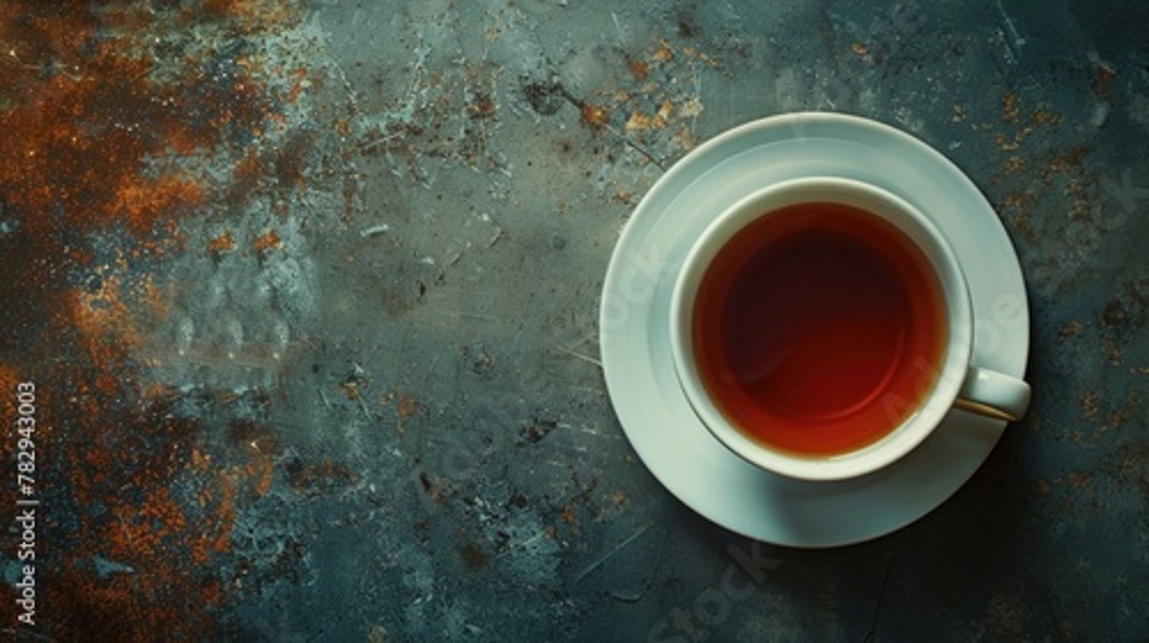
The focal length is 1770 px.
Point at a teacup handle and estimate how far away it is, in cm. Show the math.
Location: (993, 396)
Edges: (961, 389), (1028, 403)
Size in pixels = √((1028 - 961)² + (403 - 389)²) = 68 px
Actual size ≈ 2.2 cm
Depth = focal length × actual size / size in pixels = 1770 × 2.2 / 68 = 57.3 cm
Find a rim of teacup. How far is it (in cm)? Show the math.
Location: (950, 352)
Edges: (750, 194), (899, 458)
Size in pixels = √((899 - 750)² + (458 - 194)²) = 303 px
Actual size ≈ 9.9 cm
Depth = focal length × actual size / size in pixels = 1770 × 9.9 / 303 = 57.8 cm
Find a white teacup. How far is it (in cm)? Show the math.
Location: (869, 403)
Edges: (672, 301), (1026, 398)
Size in pixels = √((1026 - 672)² + (398 - 301)²) = 367 px
Actual size ≈ 12.0 cm
Depth = focal length × actual size / size in pixels = 1770 × 12.0 / 367 = 57.9 cm
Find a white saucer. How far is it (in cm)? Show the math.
Location: (651, 347)
Edges: (747, 536), (858, 118)
Size in pixels = √((858 - 747)² + (536 - 118)²) = 432 px
Actual size ≈ 14.8 cm
Depth = focal length × actual size / size in pixels = 1770 × 14.8 / 432 = 60.6 cm
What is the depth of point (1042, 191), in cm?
64.6
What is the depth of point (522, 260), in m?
0.660
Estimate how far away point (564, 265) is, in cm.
65.9
